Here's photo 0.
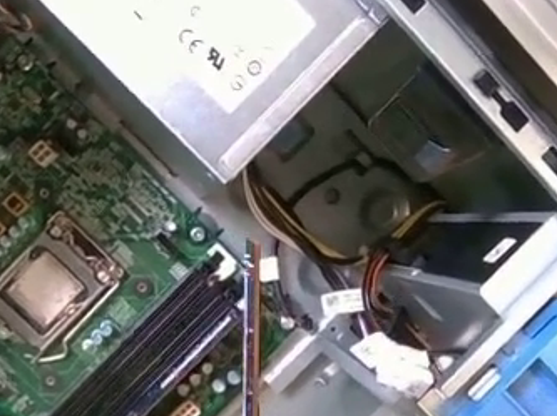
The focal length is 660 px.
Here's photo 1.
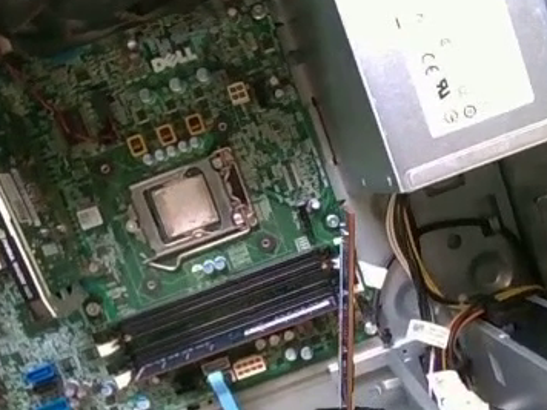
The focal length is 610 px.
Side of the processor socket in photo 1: left.
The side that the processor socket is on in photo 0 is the left.
